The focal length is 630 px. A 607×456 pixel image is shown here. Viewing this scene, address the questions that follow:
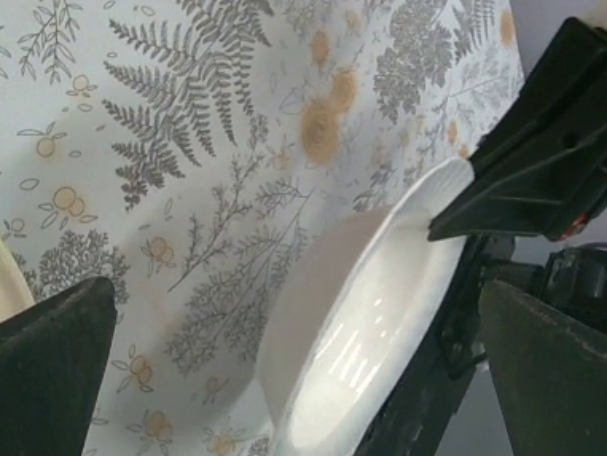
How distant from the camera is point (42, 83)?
0.27m

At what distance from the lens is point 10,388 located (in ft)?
0.32

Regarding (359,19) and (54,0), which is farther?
(359,19)

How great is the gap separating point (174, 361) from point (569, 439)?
0.27 metres

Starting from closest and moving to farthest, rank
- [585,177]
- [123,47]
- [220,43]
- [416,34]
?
1. [123,47]
2. [585,177]
3. [220,43]
4. [416,34]

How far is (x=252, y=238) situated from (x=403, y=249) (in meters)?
0.10

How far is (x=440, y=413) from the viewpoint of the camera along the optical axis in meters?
0.63

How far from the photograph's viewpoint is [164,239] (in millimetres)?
326

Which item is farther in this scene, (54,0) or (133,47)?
(133,47)

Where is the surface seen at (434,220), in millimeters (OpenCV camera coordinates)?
(64, -4, 307)

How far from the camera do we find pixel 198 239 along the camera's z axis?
0.35 metres

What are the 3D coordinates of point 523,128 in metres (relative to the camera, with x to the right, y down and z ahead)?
(0.109, -0.050, 0.310)

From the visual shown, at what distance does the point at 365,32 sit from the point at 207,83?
0.552 feet

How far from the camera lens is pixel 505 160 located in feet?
1.01

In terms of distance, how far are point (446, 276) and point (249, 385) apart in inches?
5.47

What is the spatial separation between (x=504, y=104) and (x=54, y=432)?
2.171 feet

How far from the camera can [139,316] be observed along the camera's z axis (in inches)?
12.54

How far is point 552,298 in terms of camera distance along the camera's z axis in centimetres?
58.9

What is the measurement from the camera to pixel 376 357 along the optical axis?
0.34 m

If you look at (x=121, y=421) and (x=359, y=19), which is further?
(x=359, y=19)

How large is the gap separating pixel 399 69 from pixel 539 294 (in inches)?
10.67

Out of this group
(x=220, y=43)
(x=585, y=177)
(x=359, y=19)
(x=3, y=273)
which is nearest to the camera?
(x=3, y=273)

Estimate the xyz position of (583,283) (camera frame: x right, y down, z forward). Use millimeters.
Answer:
(259, 51, 577)
